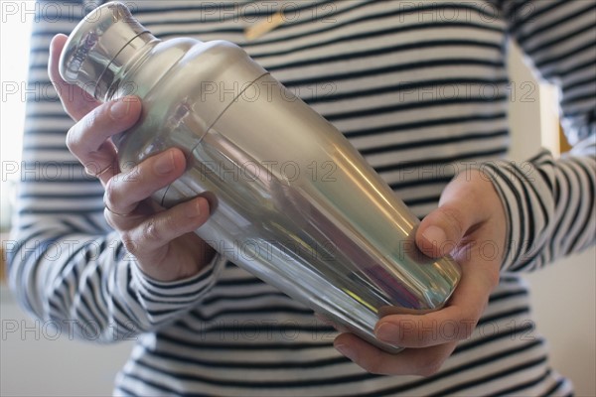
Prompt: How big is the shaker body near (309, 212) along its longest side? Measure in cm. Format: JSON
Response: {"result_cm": 16.0}

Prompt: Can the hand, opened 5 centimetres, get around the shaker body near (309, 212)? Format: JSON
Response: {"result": false}

